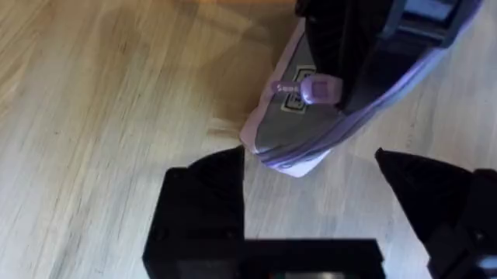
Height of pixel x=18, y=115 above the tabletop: 0.0 inches.
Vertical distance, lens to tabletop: 10.4 inches.
